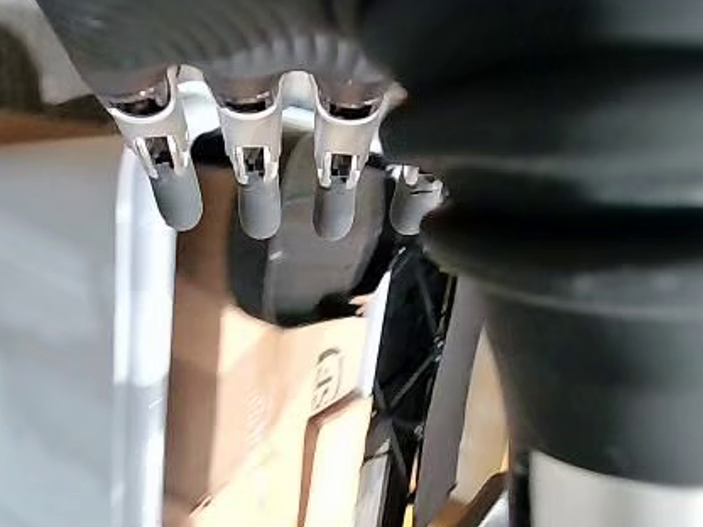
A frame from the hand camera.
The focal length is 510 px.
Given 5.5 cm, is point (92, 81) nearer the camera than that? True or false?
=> False
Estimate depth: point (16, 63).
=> 62.9 cm
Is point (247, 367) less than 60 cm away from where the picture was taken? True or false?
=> True
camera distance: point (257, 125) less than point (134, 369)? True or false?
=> True
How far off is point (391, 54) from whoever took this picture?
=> 6.7 cm
